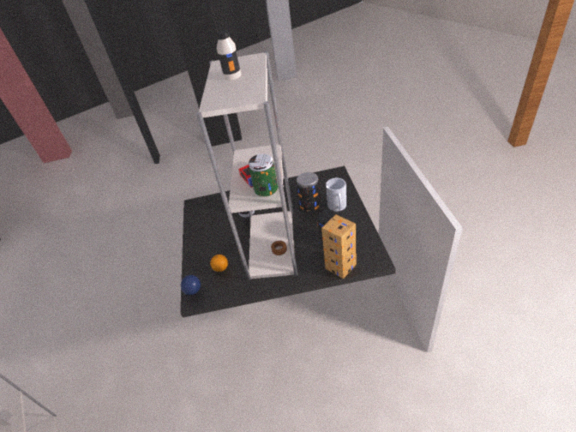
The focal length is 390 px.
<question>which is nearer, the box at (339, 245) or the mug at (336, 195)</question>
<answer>box</answer>
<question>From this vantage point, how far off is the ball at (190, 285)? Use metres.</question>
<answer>1.29</answer>
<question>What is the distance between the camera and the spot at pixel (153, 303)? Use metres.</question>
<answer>2.08</answer>
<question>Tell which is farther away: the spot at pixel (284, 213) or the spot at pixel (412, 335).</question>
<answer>spot at pixel (412, 335)</answer>
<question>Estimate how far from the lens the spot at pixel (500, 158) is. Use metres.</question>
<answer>2.60</answer>
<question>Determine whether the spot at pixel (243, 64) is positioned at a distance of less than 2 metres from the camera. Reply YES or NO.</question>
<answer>YES.</answer>
